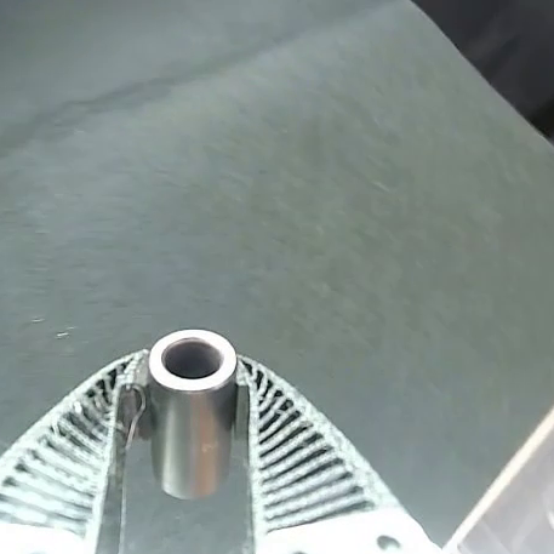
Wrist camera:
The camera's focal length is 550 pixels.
- I'd like to know the width of the upright steel sleeve.
- about 0.021 m
- Give an estimate of the overall length of the upright steel sleeve.
- about 0.044 m
